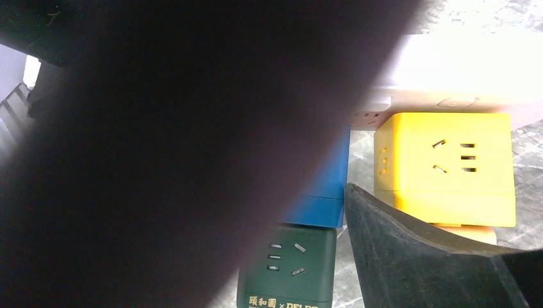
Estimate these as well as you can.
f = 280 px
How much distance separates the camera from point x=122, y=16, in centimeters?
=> Roughly 8.7 cm
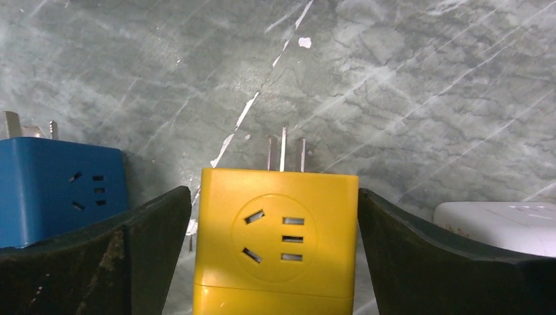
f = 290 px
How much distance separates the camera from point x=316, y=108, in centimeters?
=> Roughly 15.8 cm
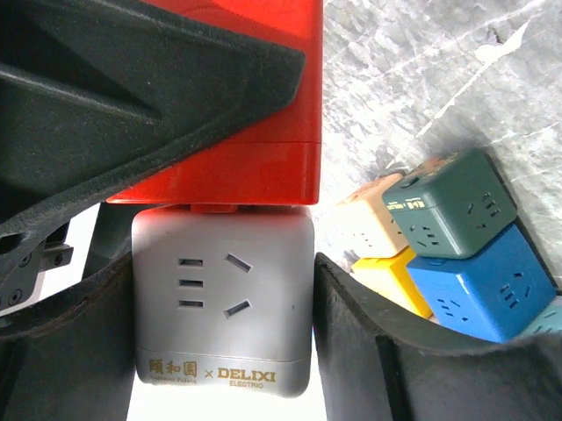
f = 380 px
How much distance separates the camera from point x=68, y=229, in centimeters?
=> Roughly 16.6 cm
